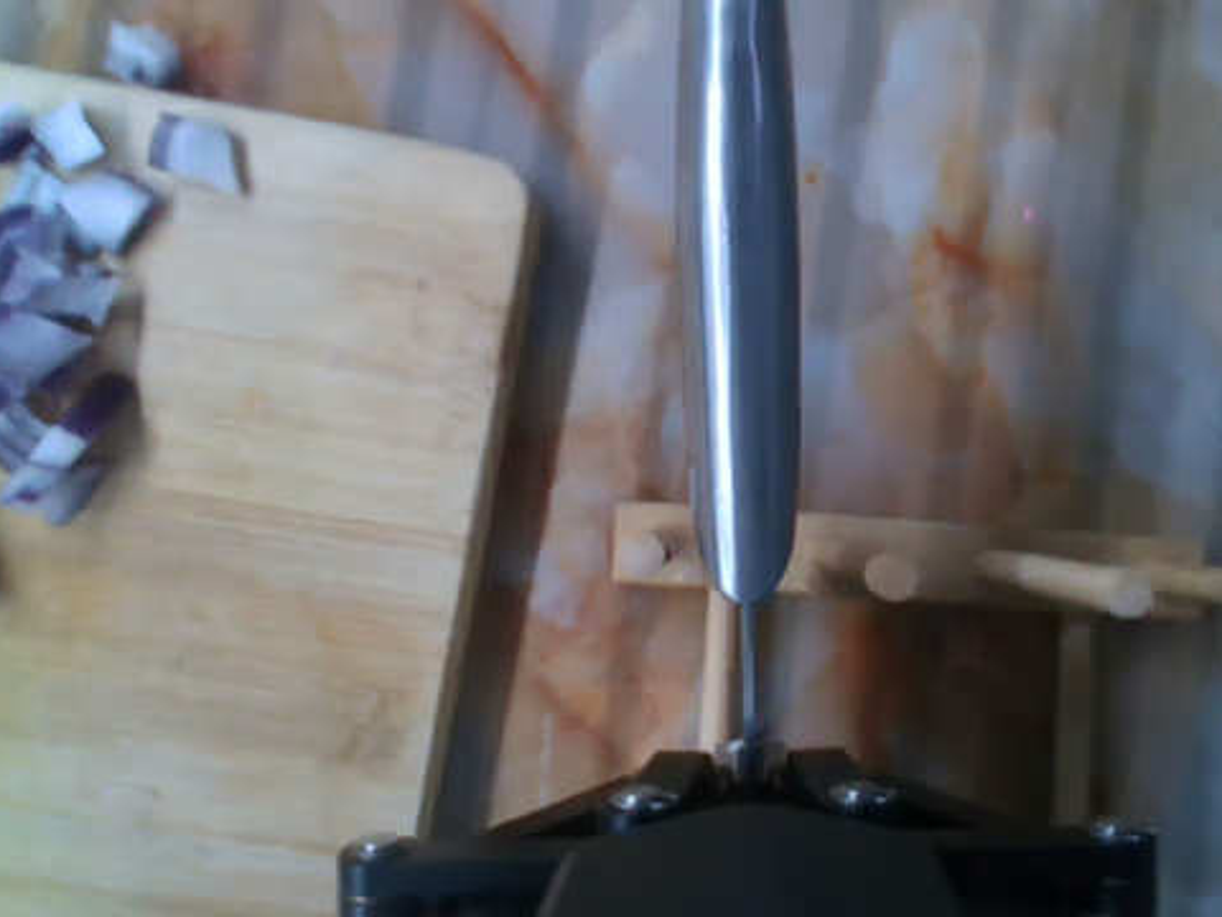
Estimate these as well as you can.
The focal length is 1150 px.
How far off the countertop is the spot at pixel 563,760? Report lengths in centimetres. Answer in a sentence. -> It's 0 cm up.
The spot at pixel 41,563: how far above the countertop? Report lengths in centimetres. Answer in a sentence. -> It's 2 cm up.
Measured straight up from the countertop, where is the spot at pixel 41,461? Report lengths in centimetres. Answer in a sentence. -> Its height is 3 cm.
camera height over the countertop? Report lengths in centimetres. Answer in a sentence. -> The camera is at 31 cm.
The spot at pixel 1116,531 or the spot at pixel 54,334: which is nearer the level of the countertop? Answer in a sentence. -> It's the spot at pixel 1116,531.
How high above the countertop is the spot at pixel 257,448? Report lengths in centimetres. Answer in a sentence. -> Its height is 2 cm.
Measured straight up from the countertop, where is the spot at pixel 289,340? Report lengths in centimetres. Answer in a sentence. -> It's 2 cm up.
